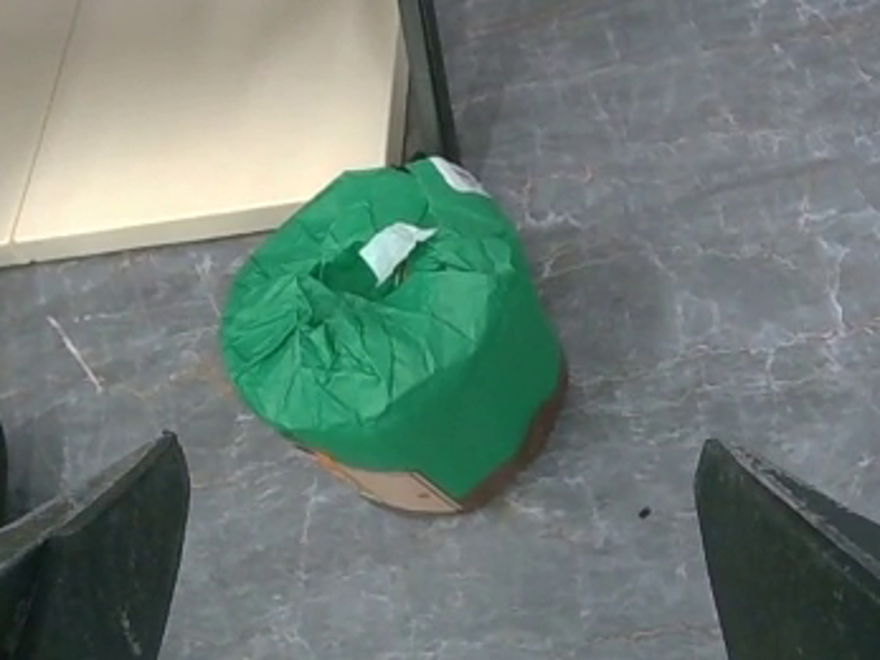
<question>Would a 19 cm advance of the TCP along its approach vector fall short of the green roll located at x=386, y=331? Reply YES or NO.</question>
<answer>NO</answer>
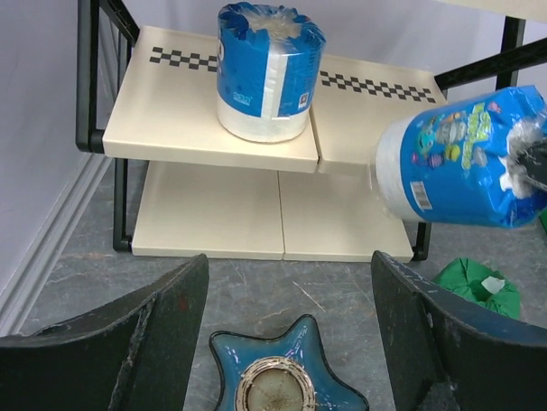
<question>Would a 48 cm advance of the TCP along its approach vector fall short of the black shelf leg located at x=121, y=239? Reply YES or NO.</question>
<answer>NO</answer>
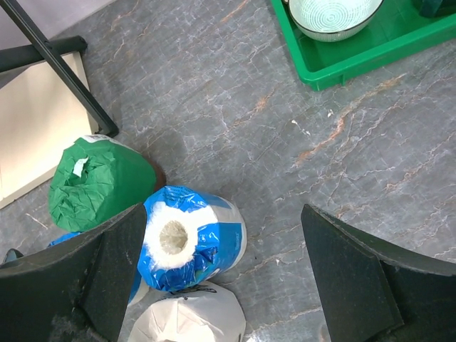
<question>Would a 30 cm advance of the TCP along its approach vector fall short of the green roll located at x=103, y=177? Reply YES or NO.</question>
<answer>NO</answer>
